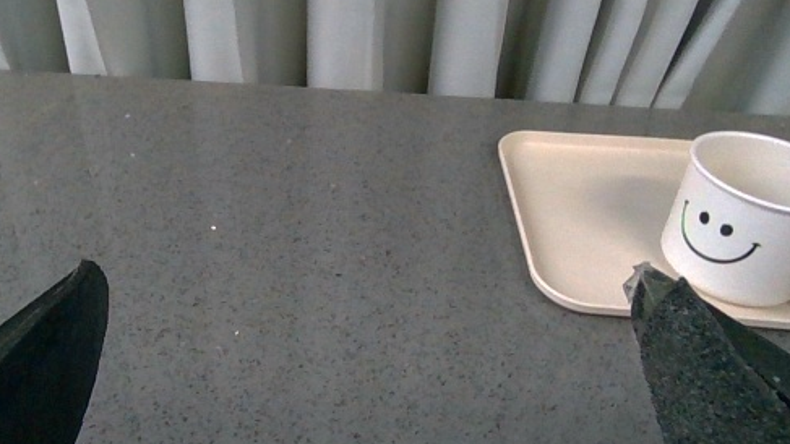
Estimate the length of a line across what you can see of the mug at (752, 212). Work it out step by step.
True size: about 11.5 cm
Edges: (724, 300), (776, 138)
Size in pixels = sqrt((776 - 724)^2 + (300 - 138)^2) = 170 px
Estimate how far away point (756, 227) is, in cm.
38.4
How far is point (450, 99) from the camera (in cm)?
68.8
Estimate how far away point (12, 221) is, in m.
0.497
